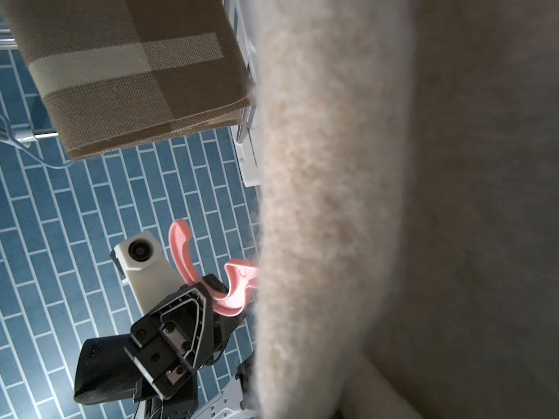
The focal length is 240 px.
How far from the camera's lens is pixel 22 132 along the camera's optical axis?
0.579 m

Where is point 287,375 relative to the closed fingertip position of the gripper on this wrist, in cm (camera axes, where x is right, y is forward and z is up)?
(-0.4, -3.5, 1.4)

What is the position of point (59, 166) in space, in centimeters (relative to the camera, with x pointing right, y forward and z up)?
(-53.1, 60.5, 9.7)

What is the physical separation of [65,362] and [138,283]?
651 millimetres

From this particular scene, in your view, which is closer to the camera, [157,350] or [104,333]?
[157,350]

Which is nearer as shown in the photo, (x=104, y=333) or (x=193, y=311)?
(x=193, y=311)

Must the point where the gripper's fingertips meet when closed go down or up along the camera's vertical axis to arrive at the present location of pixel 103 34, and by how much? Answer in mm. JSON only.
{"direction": "up", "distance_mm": 231}

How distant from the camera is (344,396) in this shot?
6.0 cm

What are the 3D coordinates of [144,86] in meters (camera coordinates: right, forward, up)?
(-0.152, 0.281, 0.130)

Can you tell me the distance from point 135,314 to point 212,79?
0.627 metres

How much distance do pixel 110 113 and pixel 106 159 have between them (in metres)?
0.440

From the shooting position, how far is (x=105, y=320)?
0.634 meters

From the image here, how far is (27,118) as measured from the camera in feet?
1.933

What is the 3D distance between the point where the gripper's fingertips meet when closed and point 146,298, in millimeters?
169

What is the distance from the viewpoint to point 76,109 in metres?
0.268

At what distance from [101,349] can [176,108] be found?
267 millimetres

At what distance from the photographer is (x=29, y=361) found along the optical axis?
0.592 metres

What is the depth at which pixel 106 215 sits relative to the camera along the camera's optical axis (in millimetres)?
633

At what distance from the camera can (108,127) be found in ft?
0.901

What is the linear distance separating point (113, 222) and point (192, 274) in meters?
0.569

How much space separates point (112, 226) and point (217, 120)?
50.2 centimetres

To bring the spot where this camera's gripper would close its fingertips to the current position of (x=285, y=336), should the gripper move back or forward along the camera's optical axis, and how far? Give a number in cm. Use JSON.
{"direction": "back", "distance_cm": 3.3}

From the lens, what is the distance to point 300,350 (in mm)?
59

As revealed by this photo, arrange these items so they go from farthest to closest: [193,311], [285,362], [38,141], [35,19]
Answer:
[38,141], [35,19], [193,311], [285,362]

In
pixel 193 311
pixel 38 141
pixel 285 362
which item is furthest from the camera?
pixel 38 141

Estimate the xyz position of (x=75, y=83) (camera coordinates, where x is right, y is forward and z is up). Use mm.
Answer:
(-215, 267, 124)

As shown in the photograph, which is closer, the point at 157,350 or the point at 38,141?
the point at 157,350
